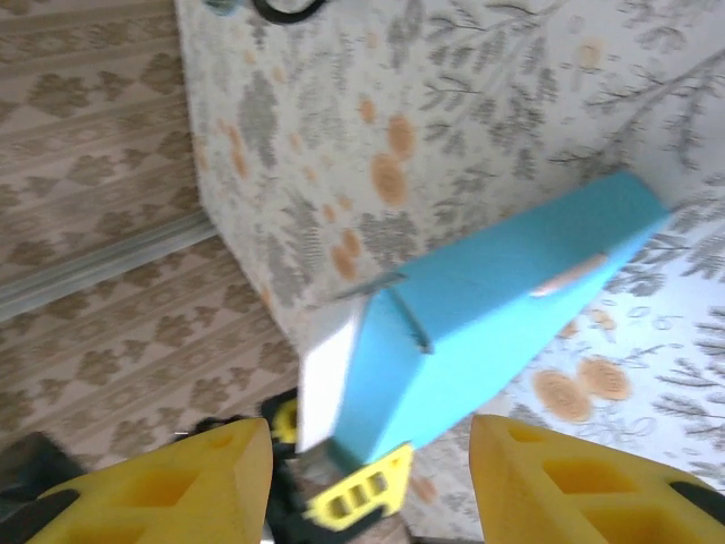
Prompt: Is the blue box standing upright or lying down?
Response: Lying down

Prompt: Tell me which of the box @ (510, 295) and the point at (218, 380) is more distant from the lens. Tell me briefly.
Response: The point at (218, 380) is more distant.

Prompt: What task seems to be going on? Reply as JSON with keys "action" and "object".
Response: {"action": "handling with a gripper", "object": "light blue box"}

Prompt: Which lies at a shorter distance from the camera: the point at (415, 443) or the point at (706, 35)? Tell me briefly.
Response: The nearer one is the point at (706, 35).

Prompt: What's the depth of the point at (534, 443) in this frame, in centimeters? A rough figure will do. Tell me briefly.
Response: That's 8 centimetres.

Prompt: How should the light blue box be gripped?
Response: Gently, to avoid crushing it

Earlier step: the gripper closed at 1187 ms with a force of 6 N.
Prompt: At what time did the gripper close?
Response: 1187 ms

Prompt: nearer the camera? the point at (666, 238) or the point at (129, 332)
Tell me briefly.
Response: It's the point at (666, 238).

